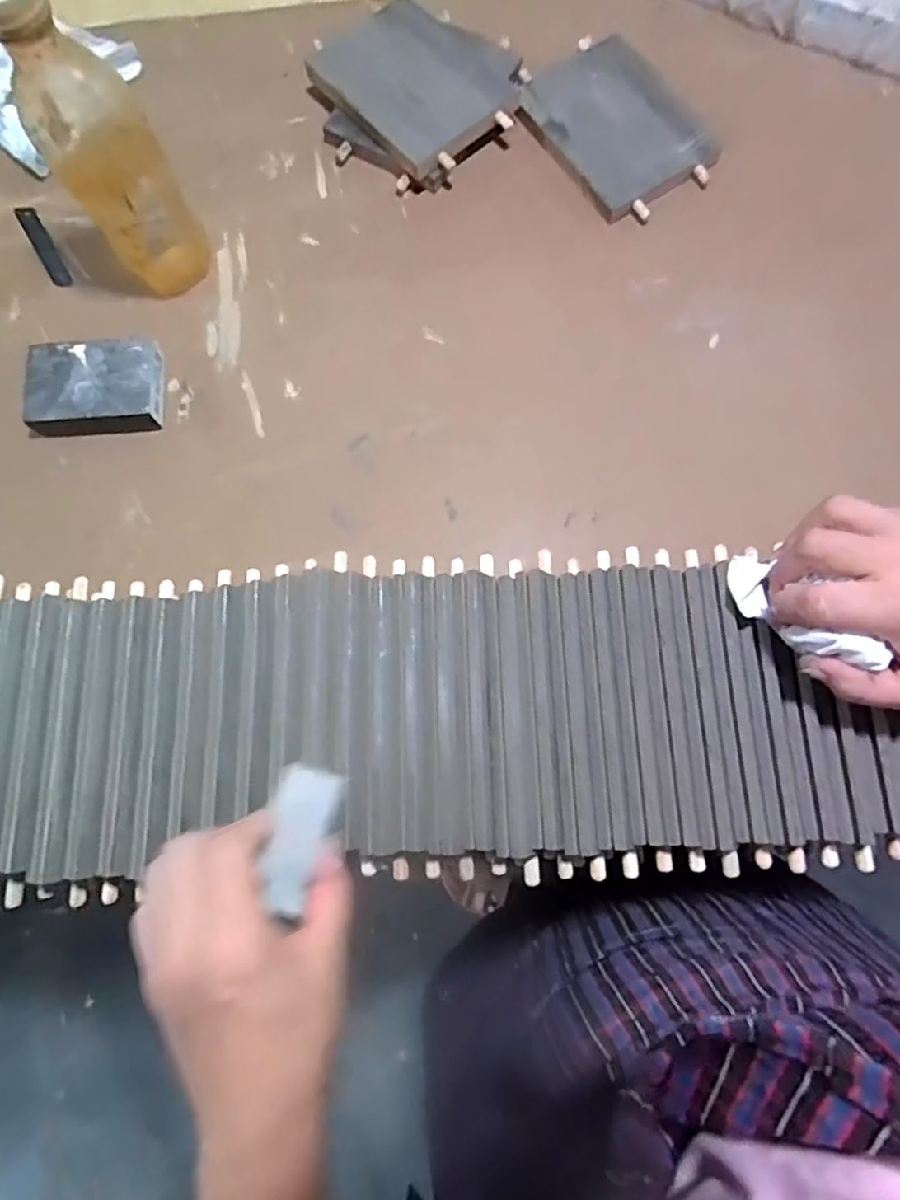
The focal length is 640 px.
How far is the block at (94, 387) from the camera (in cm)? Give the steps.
Endpoints: (22, 390), (164, 383)
Physical size ≈ 11.3 cm
Apparent size = √((164 - 22)² + (390 - 383)²) = 142 px
Depth = focal length × physical size / apparent size = 640 × 11.3 / 142 = 50.9 cm
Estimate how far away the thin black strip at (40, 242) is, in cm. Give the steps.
Endpoints: (22, 207), (67, 287)
Physical size ≈ 8.0 cm
Apparent size = √((67 - 22)² + (287 - 207)²) = 92 px
Depth = focal length × physical size / apparent size = 640 × 8.0 / 92 = 55.7 cm
